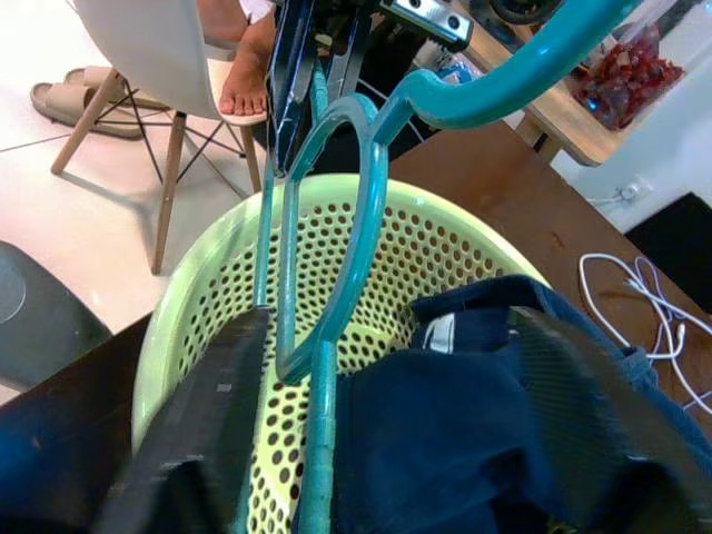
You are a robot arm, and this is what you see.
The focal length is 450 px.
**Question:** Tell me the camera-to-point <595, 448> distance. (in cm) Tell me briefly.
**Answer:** It's roughly 7.4 centimeters from the lens.

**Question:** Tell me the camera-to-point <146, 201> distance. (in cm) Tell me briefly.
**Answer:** It's roughly 122.6 centimeters from the lens.

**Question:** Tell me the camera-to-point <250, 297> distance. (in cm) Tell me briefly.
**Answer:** It's roughly 31.5 centimeters from the lens.

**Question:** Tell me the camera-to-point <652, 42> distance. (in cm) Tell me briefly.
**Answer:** It's roughly 81.4 centimeters from the lens.

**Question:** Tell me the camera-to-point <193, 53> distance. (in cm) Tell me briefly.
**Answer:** It's roughly 64.7 centimeters from the lens.

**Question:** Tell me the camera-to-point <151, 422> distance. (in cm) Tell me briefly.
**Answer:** It's roughly 7.2 centimeters from the lens.

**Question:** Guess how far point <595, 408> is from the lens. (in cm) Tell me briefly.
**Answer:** Approximately 7.5 centimeters.

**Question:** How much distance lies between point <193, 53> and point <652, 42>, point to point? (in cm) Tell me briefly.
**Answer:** 80.6 centimeters

